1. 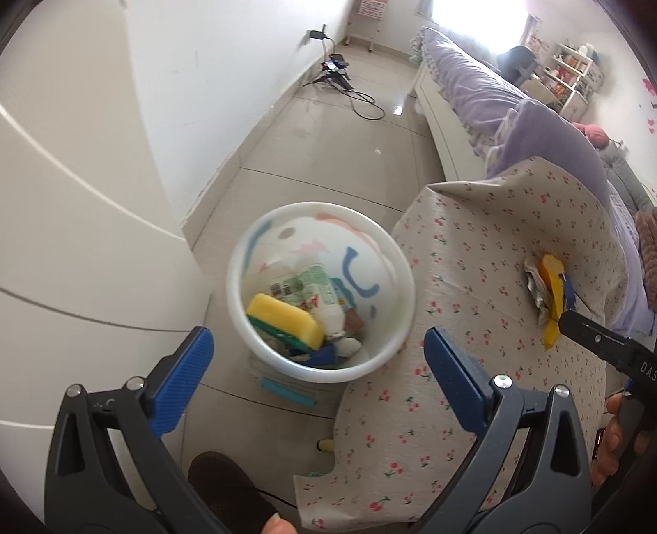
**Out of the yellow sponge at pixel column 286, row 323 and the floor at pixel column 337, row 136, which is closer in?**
the yellow sponge

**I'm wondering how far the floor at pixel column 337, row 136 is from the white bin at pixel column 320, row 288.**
31.0 in

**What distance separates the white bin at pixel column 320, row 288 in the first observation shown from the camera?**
11.8 in

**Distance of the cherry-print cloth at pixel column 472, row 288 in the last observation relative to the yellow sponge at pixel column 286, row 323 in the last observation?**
8.3 in

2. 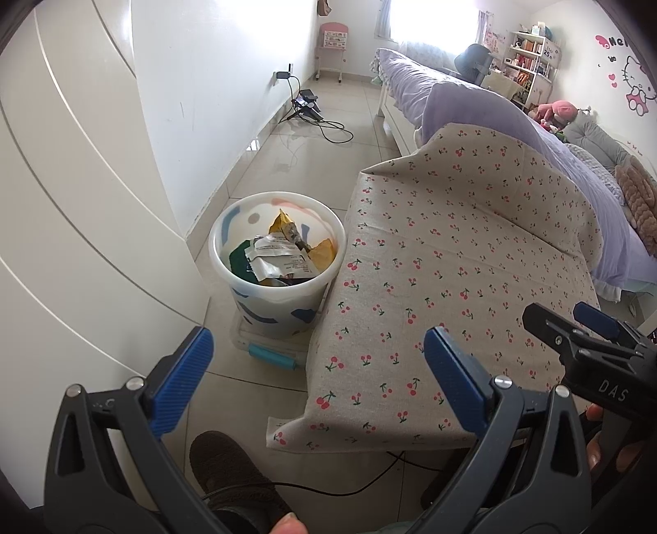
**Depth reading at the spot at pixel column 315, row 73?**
95.6 in

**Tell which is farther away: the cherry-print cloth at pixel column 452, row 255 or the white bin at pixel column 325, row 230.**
the white bin

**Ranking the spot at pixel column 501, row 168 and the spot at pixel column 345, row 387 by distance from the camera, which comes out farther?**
the spot at pixel column 501, row 168

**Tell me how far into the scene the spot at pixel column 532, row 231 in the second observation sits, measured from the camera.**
14.5 in

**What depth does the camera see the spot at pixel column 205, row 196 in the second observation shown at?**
27.7 in

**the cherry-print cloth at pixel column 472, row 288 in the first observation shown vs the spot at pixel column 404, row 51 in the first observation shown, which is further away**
the spot at pixel column 404, row 51 in the first observation shown

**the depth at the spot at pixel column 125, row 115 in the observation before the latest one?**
5.4 in

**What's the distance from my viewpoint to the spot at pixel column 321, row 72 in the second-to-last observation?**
44.9 in

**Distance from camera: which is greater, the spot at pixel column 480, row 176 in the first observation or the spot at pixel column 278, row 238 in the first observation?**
the spot at pixel column 480, row 176 in the first observation

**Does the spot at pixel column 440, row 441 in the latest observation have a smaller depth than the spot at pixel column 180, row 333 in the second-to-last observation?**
yes

